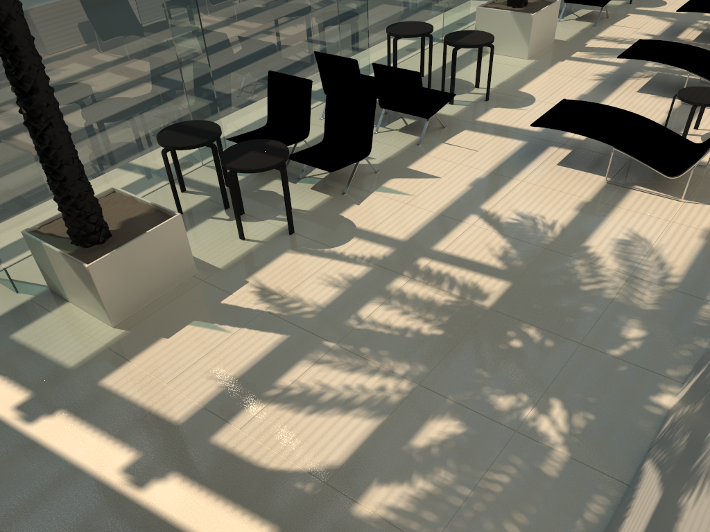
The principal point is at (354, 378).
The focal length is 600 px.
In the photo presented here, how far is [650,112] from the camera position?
8066 mm

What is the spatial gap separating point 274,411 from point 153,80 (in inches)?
171

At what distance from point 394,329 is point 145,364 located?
2.09 meters

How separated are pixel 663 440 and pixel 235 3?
6613mm

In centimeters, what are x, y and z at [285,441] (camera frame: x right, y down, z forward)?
(-50, 45, 433)

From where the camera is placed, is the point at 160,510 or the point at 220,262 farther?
the point at 220,262

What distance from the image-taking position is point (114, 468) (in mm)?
4227

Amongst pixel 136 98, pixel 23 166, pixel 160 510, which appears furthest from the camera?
pixel 136 98

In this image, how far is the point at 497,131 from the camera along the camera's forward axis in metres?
7.88

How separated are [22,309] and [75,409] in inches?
62.6

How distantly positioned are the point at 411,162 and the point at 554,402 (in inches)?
162

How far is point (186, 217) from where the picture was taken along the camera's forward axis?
6.67 m

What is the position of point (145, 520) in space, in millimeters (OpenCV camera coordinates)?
(-1357, 921, 3912)

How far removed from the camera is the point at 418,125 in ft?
26.7

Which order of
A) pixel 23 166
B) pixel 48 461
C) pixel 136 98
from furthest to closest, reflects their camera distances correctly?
pixel 136 98
pixel 23 166
pixel 48 461

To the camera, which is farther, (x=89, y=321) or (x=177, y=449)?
(x=89, y=321)

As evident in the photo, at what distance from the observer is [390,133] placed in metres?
7.99

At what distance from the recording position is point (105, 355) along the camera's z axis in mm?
5090

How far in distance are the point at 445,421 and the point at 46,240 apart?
3.79 metres

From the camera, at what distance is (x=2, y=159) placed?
567cm

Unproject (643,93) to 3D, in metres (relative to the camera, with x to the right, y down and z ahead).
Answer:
(4.06, -4.02, 8.53)

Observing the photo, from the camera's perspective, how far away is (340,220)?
6465 millimetres

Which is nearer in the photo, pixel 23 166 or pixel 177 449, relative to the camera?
pixel 177 449
